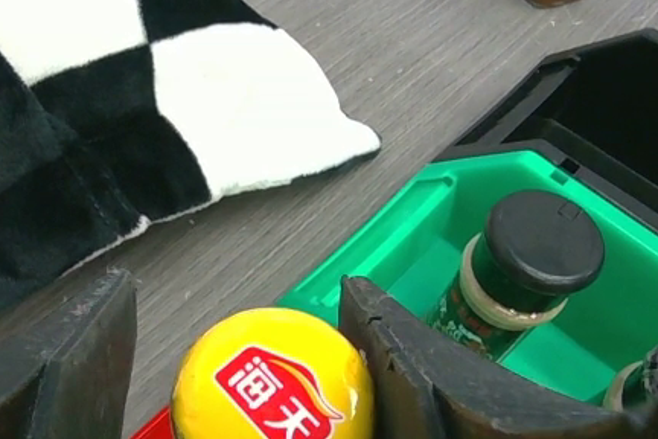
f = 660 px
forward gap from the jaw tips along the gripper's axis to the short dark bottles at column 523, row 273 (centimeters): 4
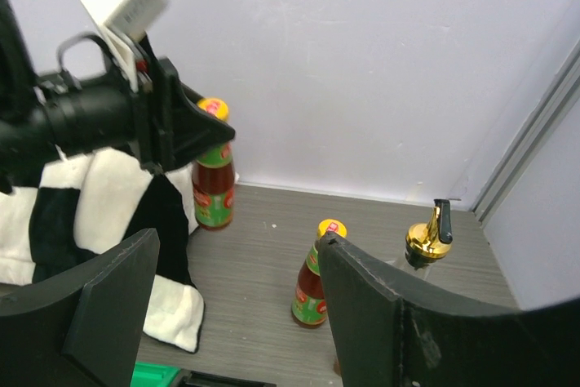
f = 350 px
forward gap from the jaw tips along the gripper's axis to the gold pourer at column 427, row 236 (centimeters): 8
